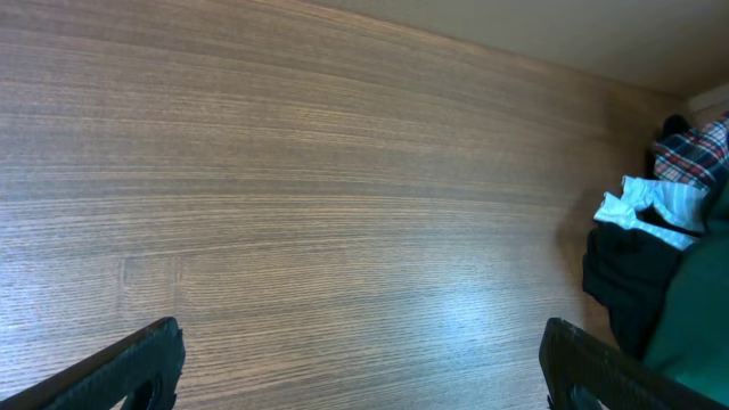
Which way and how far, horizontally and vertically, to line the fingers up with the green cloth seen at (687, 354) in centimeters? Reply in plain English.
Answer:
It needs 33.0 centimetres right and 22.8 centimetres down.
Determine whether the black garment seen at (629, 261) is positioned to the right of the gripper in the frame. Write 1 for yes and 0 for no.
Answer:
1
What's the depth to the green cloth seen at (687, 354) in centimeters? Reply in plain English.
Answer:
That's 37.3 centimetres.
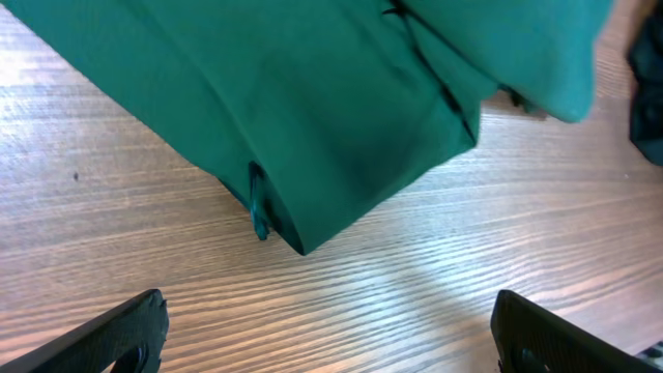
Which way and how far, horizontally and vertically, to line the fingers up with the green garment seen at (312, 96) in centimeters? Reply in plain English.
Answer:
It needs 1.2 centimetres left and 3.1 centimetres up.
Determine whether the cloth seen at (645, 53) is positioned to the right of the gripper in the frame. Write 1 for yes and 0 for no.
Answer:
1
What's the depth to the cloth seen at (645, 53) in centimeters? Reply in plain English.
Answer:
That's 34.7 centimetres.
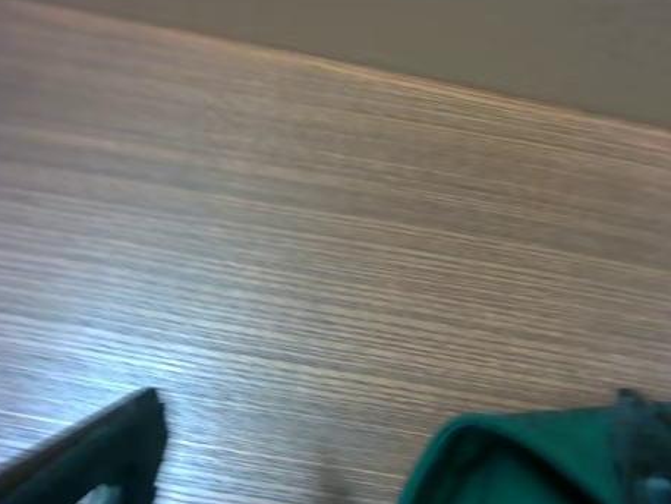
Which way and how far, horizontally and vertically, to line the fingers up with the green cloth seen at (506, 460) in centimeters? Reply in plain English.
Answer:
It needs 4.3 centimetres right and 7.5 centimetres down.
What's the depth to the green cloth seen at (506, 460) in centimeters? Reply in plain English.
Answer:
That's 17.3 centimetres.
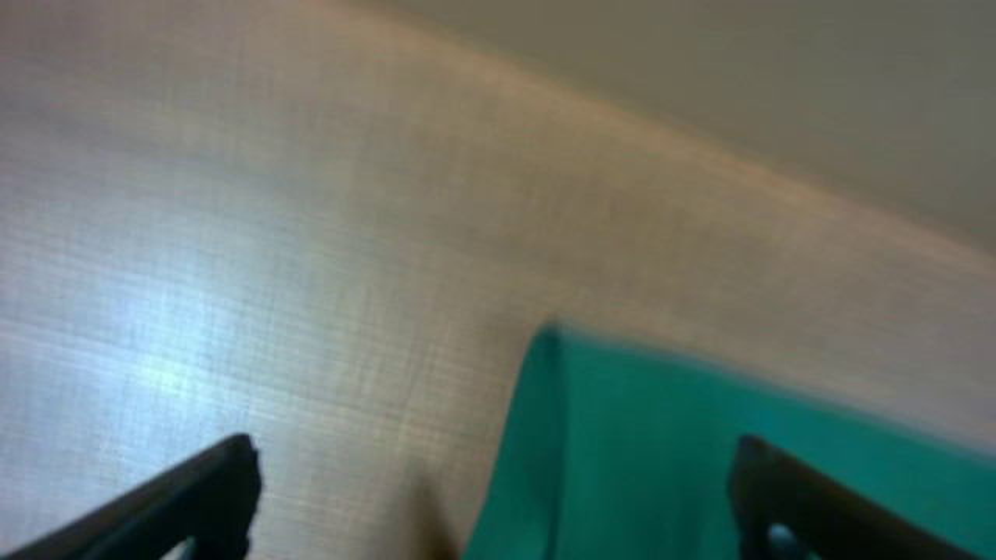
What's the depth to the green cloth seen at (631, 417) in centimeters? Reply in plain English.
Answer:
That's 20.3 centimetres.
